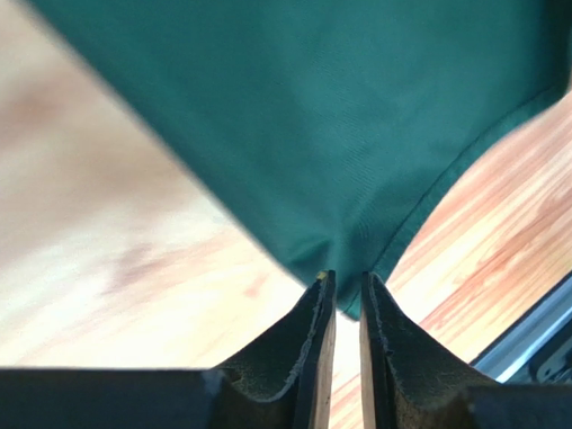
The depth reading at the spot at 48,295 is one hundred eighty-two millimetres.
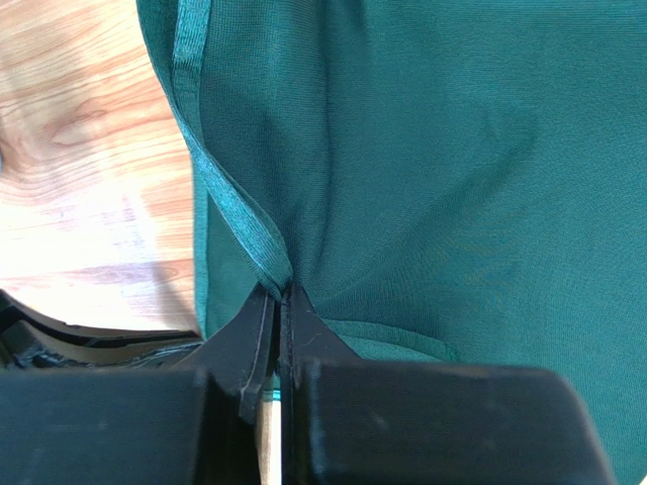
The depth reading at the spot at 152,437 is thirty millimetres.
